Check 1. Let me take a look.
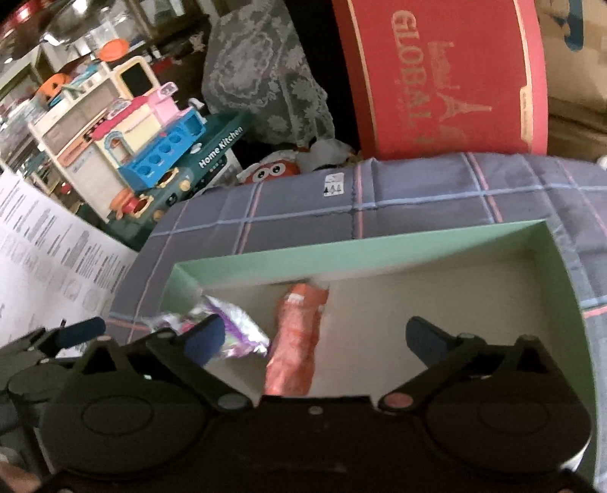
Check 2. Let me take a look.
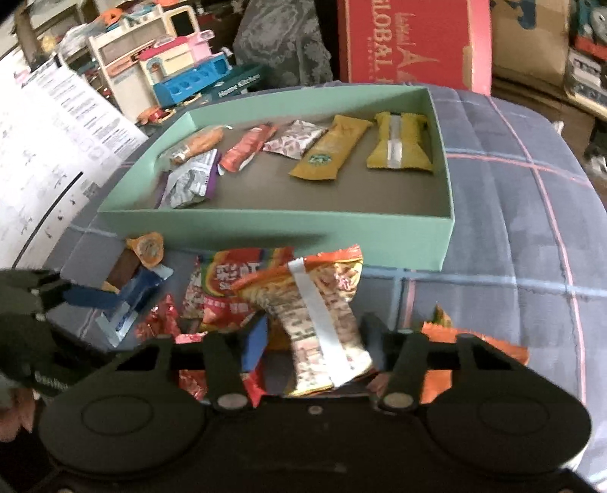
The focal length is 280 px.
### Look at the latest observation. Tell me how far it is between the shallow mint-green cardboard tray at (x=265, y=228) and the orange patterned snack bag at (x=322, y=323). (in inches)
4.3 inches

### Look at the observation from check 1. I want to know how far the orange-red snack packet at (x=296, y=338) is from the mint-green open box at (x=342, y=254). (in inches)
3.3 inches

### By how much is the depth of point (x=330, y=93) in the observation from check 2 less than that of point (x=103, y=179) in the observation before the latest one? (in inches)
12.6 inches

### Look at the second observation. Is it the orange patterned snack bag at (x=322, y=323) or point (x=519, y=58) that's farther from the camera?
point (x=519, y=58)

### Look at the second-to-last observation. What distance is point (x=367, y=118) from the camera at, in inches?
17.4 inches

